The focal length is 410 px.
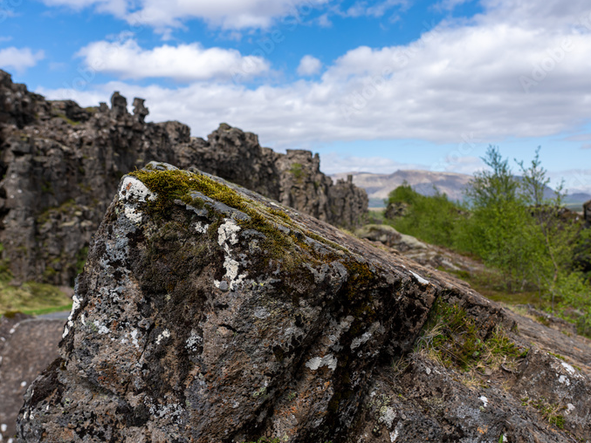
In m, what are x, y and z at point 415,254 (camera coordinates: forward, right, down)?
(46.46, 13.75, 3.72)

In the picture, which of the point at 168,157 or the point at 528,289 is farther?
the point at 168,157

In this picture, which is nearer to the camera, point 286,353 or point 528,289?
point 286,353

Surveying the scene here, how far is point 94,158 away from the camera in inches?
2074

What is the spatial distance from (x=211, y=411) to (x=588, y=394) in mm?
5267

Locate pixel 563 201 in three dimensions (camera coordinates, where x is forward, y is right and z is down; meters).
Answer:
(33.78, 23.12, -1.76)

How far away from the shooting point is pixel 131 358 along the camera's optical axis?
18.2 feet

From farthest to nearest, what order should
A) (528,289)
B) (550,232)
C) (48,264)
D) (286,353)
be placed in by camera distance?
(48,264) → (528,289) → (550,232) → (286,353)

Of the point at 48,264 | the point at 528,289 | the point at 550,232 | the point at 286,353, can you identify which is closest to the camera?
the point at 286,353

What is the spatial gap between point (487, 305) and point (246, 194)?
463 centimetres

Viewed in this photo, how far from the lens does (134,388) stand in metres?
5.51

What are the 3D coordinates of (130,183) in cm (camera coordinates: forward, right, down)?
(580, -221, -52)

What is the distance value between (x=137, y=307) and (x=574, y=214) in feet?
160

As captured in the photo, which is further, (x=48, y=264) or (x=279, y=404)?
(x=48, y=264)

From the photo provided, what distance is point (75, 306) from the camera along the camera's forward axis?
607cm

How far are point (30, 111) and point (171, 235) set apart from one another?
231ft

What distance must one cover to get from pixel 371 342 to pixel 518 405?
2289mm

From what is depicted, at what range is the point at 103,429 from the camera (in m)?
5.46

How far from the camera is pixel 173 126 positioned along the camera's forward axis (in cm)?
5846

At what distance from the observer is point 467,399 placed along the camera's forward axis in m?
5.47

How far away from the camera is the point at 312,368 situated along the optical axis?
5.27 metres

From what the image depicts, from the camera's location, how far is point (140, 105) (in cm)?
5362

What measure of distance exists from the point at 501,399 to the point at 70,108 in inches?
3546
